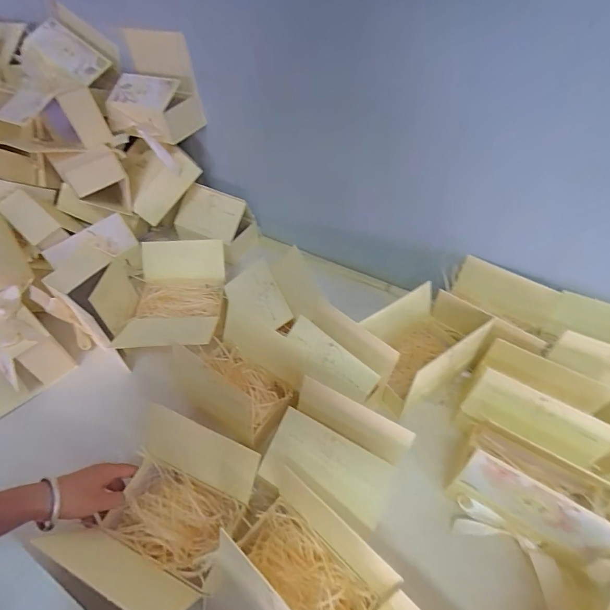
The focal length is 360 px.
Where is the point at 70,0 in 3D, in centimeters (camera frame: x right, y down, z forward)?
(-48.2, -62.6, 74.5)

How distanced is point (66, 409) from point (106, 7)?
2.461 ft

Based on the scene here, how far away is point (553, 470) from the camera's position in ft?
1.635

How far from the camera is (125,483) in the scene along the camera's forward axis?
1.589 feet

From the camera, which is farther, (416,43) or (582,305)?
(582,305)

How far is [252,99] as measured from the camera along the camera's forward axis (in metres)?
0.602

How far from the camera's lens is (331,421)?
20.02 inches

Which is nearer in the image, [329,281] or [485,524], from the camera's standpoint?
[485,524]

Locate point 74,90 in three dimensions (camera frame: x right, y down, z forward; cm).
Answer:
(-43.0, -40.0, 67.7)

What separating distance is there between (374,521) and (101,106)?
87.9 centimetres

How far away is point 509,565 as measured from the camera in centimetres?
45.9

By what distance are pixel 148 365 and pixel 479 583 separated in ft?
1.955

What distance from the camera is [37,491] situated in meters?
0.398

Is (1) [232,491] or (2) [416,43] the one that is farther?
(1) [232,491]

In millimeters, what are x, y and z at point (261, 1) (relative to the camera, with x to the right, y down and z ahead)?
(-39, -274, 328)

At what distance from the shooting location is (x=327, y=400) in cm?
49.9

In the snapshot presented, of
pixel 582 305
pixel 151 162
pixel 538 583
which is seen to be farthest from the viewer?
pixel 151 162

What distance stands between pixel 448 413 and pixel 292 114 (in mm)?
569

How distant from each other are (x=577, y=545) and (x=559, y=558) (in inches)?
1.77

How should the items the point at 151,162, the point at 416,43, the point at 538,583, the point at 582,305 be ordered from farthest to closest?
the point at 151,162, the point at 582,305, the point at 538,583, the point at 416,43

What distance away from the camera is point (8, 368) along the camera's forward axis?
60.1 centimetres

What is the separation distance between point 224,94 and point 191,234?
1.031 ft

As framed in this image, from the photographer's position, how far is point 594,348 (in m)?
0.510
